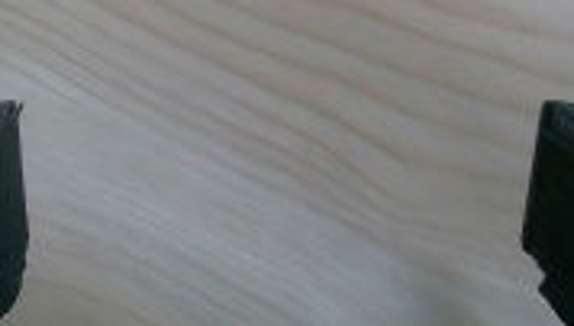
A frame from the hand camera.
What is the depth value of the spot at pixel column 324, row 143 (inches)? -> Roughly 5.4 in
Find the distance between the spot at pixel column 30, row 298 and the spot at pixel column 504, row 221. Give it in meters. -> Roughly 0.086 m
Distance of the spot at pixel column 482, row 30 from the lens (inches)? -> Roughly 6.0 in
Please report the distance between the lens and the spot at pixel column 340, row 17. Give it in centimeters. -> Roughly 15.2 cm
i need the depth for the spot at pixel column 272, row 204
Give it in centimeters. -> Roughly 13.2 cm
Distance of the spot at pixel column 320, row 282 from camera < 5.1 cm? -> No
